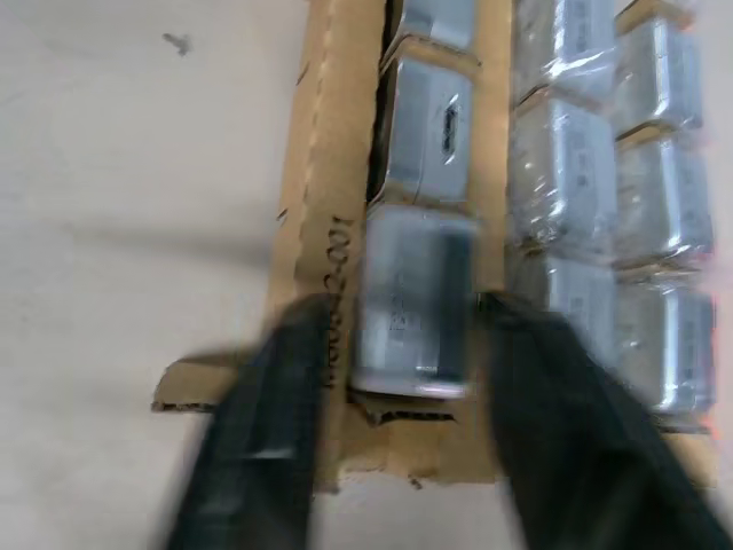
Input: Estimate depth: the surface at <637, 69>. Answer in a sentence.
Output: The distance between the lens and the surface at <637, 69> is 5.9 inches.
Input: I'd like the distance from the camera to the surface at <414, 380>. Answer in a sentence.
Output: The depth at the surface at <414, 380> is 4.0 inches.
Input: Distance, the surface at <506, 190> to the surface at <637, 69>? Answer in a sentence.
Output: Measured in 3D, the distance from the surface at <506, 190> to the surface at <637, 69> is 2.7 inches.
